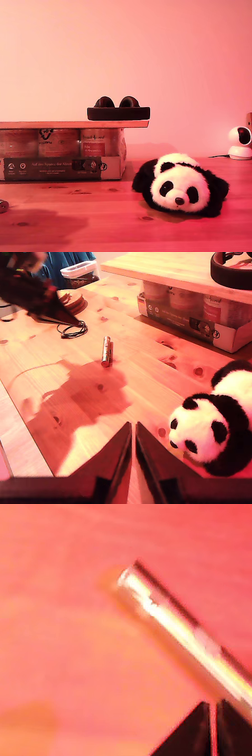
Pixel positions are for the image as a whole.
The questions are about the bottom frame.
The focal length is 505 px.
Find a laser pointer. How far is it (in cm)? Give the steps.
Location: (211, 662)
Opposite edges: (207, 673), (229, 650)
Span in the image = sqrt((229 - 207)**2 + (673 - 650)**2) = 32 px
Real span ~ 1.4 cm
Depth = focal length * real span / span in the image = 505 * 1.4 / 32 = 22.1 cm
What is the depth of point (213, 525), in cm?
25.2
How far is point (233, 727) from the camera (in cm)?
11.3
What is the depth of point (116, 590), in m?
0.22
